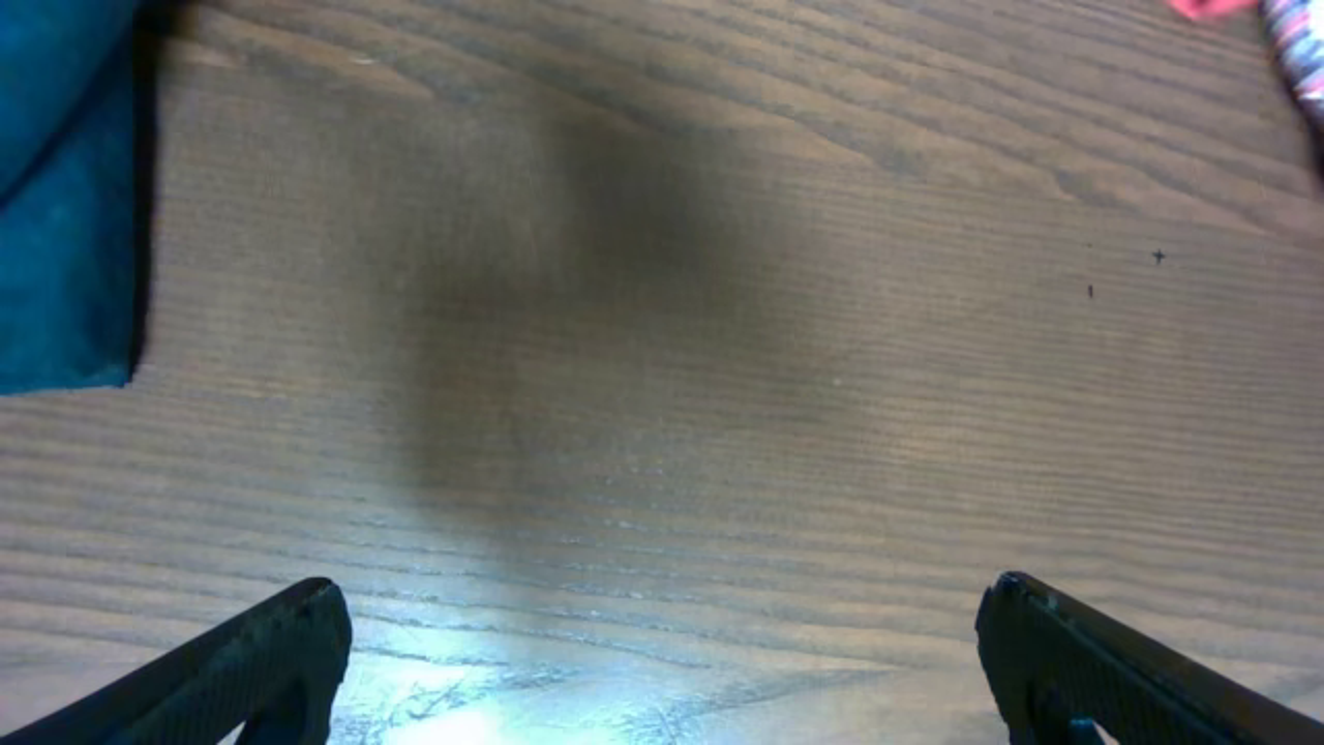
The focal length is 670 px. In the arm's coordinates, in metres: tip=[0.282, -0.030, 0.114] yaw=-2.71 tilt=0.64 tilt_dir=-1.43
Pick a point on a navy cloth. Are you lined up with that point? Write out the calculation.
Navy cloth: at (63, 207)
Spot straight below the gripper: (581, 537)
Gap right in the image ≈ -0.138 m
Gap up in the image ≈ 0.086 m
Image right, in the arm's axes = (cos(yaw), sin(yaw)) = (cos(-2.71), sin(-2.71)) = (-0.908, -0.418)
Image up, in the arm's axes = (-sin(yaw), cos(yaw)) = (0.418, -0.908)
Move = gap right · image right + gap up · image up = -0.138 · (-0.908, -0.418) + 0.086 · (0.418, -0.908) = (0.161, -0.020) m
Goal = tip + move = (0.282, -0.030) + (0.161, -0.020) = (0.443, -0.050) m
Distance to move = √(0.161² + (-0.020)²) = 0.162 m
Lined up (within 0.02 m)? 0.162 ≥ 0.02, so no
